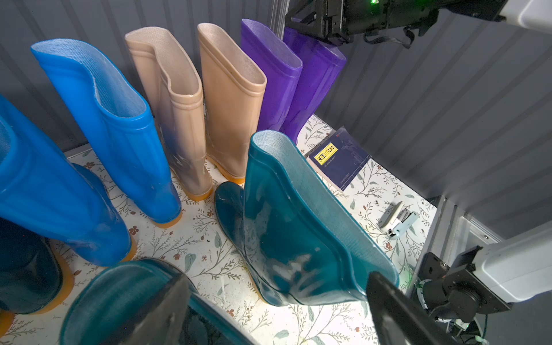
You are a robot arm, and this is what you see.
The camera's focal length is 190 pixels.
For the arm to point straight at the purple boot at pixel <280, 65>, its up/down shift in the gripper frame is 9.1 cm up.
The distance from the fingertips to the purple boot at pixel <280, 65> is 28.9 cm.
